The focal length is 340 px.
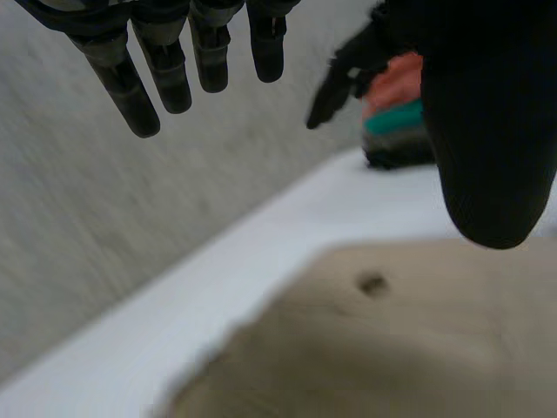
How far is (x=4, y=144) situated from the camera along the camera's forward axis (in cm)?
50.1

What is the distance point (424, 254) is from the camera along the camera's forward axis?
0.328 meters

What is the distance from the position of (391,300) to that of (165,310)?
1.071ft

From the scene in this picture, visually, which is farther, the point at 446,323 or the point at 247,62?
the point at 247,62

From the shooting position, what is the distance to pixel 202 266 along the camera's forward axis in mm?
584

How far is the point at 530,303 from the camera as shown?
229mm

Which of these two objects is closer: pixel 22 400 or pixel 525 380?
pixel 525 380

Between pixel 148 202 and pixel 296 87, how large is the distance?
472 millimetres

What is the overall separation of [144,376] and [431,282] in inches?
11.63

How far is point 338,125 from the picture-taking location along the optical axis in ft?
3.143

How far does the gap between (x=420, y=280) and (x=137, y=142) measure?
0.533 metres

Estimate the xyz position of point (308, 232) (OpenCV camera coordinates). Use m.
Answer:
(0.044, 0.030, 0.516)

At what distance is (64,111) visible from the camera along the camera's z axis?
54.9cm

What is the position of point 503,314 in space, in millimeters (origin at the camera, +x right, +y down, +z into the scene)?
(151, 69, 228)

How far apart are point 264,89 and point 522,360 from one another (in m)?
0.731

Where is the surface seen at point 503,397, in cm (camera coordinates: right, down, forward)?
(11.7, 9.7, 17.7)

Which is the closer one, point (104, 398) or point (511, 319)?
point (511, 319)

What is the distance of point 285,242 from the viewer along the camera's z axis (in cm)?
51.6

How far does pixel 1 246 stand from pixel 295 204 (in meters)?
0.481

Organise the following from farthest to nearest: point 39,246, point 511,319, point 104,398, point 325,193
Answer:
point 325,193 > point 39,246 > point 104,398 > point 511,319

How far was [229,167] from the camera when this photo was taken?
0.737 meters

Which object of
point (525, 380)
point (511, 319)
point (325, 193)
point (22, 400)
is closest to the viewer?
point (525, 380)

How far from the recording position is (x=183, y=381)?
310 mm
